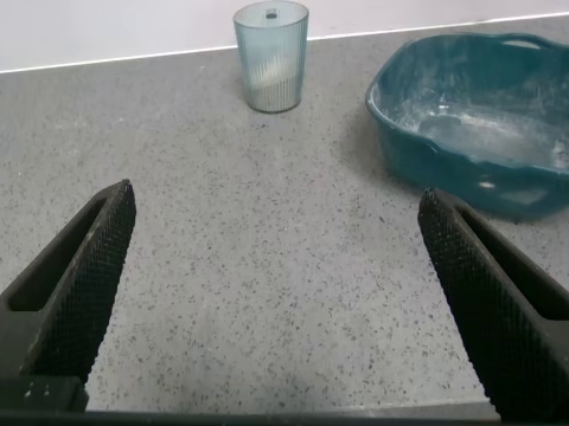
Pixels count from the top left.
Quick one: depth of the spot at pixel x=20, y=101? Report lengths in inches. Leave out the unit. 20.8
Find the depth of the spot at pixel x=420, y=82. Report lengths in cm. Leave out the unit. 44.5
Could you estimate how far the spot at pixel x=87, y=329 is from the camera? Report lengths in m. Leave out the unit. 0.082
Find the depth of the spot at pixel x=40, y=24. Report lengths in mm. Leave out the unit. 555
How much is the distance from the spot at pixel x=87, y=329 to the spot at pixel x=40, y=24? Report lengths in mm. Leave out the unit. 664
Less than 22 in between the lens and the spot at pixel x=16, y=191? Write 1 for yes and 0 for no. 1
